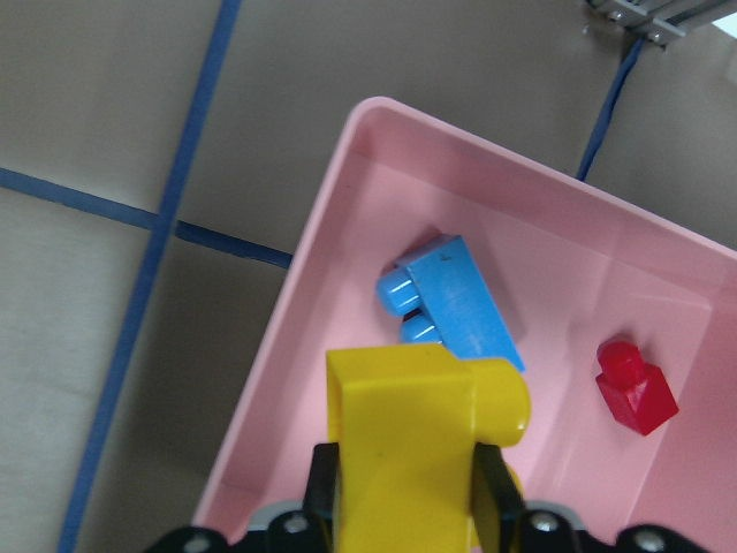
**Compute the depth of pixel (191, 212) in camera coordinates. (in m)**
0.307 m.

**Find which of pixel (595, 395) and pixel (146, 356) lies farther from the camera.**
Pixel (595, 395).

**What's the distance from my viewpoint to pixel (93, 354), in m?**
0.306 m.

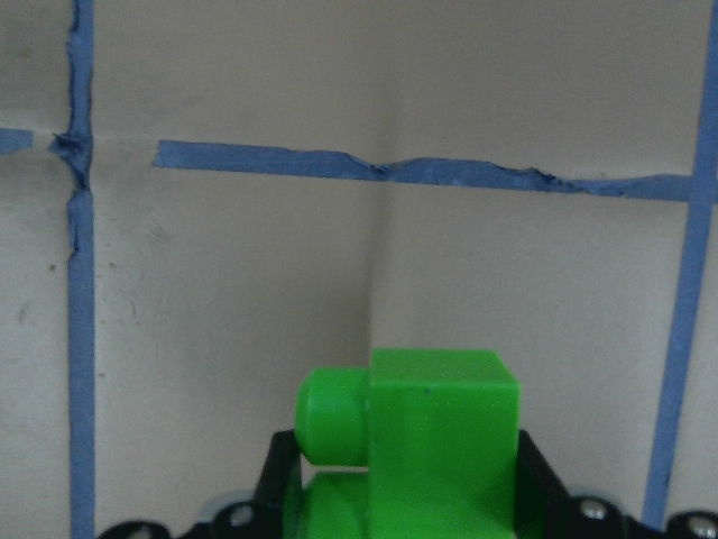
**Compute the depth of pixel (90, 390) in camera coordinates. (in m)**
0.210 m.

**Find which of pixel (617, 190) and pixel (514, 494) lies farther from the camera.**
Pixel (617, 190).

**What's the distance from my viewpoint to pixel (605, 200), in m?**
0.205 m.

